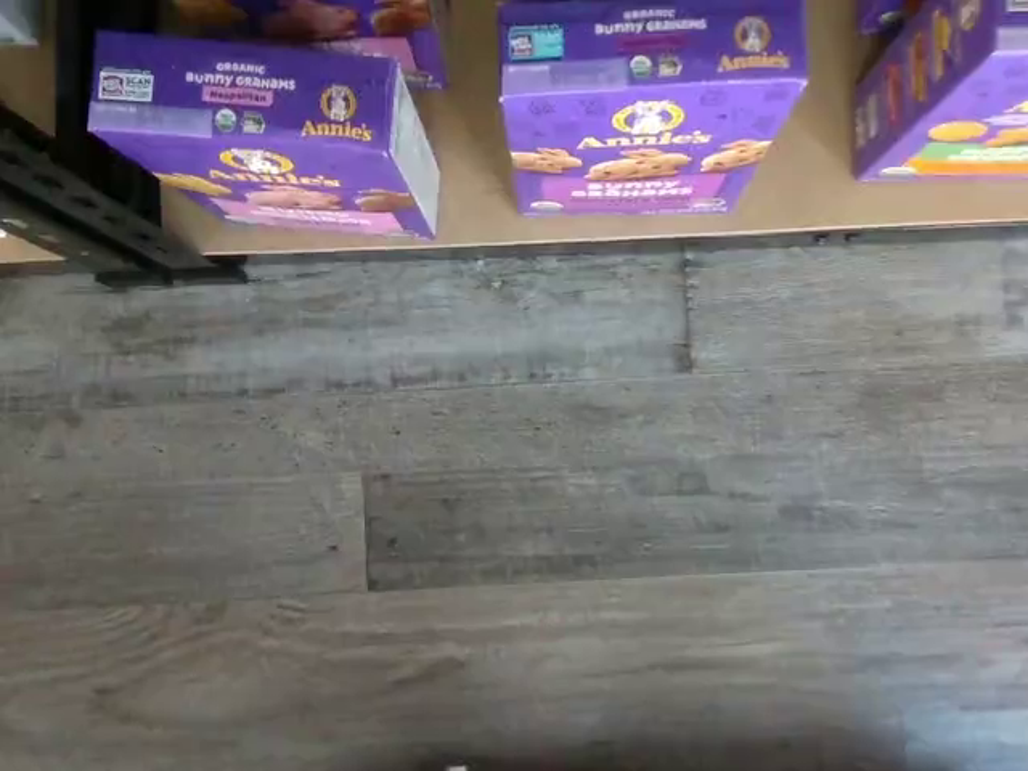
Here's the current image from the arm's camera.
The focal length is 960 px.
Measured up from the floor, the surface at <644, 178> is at 150 mm.
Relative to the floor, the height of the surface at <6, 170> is 256 mm.
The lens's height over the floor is 692 mm.
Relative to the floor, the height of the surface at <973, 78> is 240 mm.
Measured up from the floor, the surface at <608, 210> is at 85 mm.
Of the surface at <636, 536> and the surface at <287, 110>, the surface at <636, 536> is lower.
